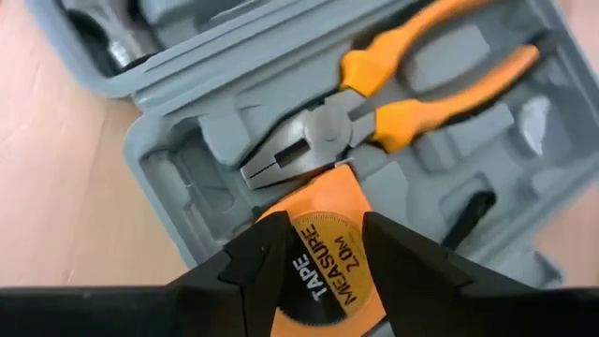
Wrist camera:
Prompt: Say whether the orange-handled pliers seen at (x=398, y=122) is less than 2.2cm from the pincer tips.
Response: no

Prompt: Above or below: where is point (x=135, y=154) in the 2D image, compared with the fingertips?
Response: above

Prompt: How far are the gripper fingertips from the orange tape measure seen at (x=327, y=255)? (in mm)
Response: 16

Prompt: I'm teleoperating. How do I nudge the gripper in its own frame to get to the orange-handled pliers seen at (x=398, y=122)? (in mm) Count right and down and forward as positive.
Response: [26, -34, 17]

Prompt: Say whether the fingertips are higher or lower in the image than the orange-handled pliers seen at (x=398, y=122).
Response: lower

